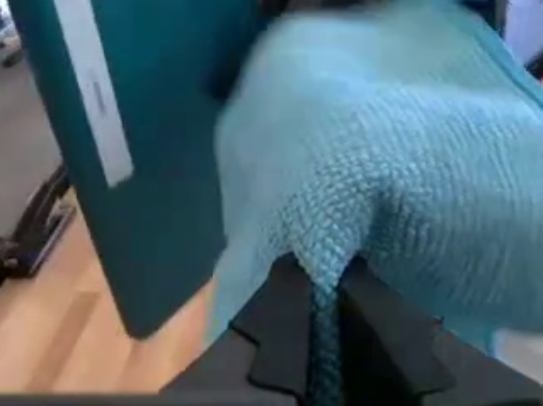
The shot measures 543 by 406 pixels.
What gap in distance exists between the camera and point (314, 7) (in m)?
0.253

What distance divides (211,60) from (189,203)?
0.207ft

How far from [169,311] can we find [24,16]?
0.432 ft

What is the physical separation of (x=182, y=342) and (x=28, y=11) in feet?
1.264

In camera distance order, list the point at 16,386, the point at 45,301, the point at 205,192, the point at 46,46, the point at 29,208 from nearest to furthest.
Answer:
the point at 46,46 → the point at 205,192 → the point at 16,386 → the point at 45,301 → the point at 29,208

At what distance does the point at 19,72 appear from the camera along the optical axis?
4.012 meters

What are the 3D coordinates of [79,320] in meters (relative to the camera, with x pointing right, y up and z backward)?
(-0.194, -0.119, -0.559)

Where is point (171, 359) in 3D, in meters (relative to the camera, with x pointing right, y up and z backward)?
(-0.090, -0.141, -0.499)

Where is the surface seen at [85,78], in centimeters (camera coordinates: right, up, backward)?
(-6.6, 4.4, -19.4)

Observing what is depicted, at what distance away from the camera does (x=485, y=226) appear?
0.381 feet

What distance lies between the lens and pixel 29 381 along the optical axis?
0.509 meters

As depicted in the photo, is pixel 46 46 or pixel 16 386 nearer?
pixel 46 46

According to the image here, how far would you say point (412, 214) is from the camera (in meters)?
0.108

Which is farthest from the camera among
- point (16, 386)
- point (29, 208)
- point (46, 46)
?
point (29, 208)

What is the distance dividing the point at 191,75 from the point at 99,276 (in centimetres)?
43.0

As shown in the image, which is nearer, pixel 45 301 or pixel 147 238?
pixel 147 238

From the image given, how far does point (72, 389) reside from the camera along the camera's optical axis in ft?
1.616

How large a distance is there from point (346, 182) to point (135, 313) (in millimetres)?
157

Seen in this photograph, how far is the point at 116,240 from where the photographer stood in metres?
0.222

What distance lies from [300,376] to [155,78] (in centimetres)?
17.7

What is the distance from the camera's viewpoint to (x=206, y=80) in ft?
0.780

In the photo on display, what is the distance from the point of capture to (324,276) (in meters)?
0.093
